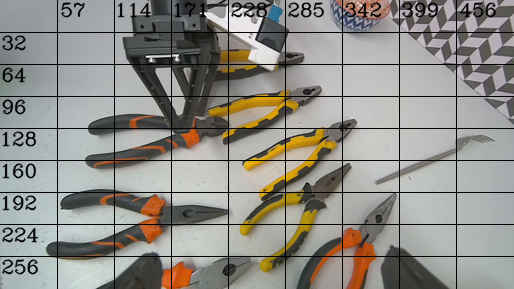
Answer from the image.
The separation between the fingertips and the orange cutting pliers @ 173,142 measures 22 cm.
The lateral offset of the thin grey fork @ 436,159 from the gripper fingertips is 26 cm to the right.
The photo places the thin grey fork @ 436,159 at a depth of 36 cm.
